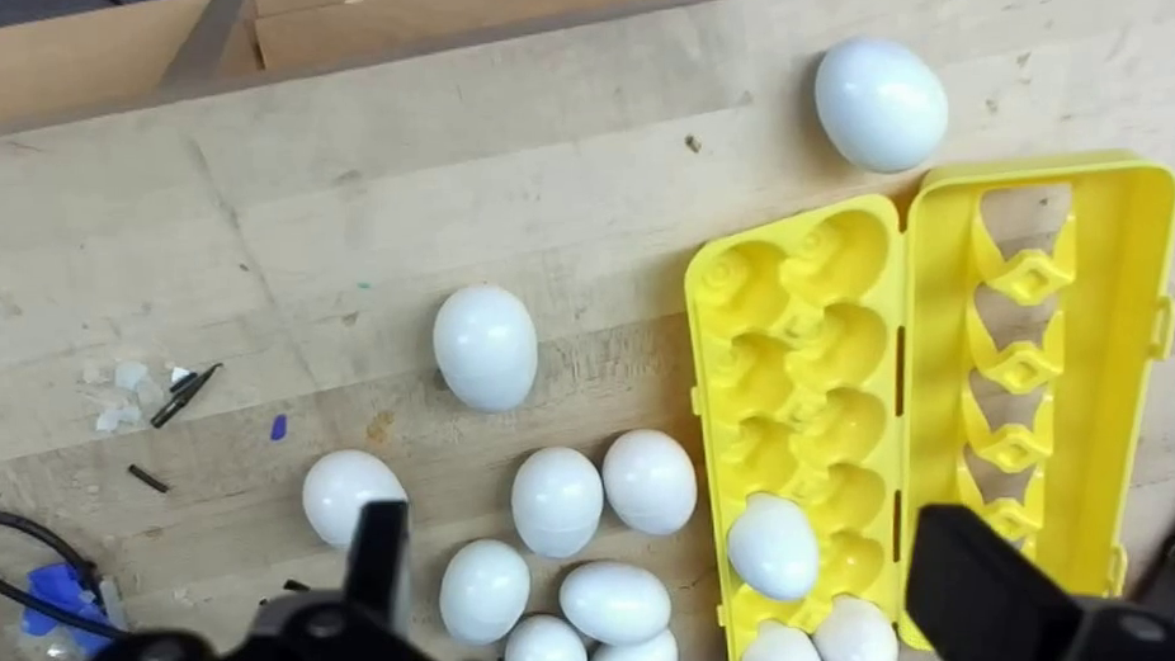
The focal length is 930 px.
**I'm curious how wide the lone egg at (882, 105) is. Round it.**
About 5 centimetres

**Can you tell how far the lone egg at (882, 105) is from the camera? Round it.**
About 38 centimetres

